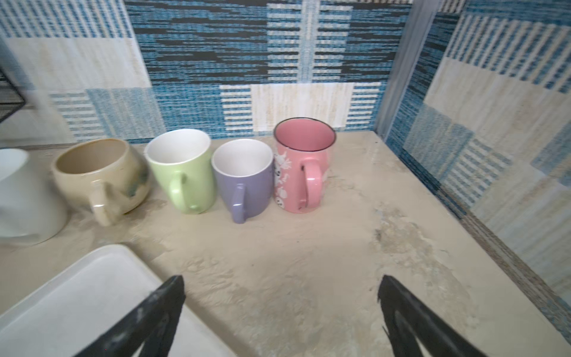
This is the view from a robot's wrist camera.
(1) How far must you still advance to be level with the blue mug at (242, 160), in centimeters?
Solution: 24.6
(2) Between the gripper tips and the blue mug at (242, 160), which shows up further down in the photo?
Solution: The gripper tips.
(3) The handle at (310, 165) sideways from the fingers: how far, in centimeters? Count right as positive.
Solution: 3.6
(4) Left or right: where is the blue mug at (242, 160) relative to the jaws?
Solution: left
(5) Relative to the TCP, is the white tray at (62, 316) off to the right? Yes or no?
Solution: No.
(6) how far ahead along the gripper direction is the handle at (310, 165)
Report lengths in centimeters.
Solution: 15.6
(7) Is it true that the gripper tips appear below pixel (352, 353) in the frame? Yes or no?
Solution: No.
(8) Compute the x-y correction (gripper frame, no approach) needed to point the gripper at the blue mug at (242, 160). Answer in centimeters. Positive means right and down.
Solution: (-6.1, 4.1)
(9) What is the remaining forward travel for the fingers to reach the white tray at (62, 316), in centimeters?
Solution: 6.7
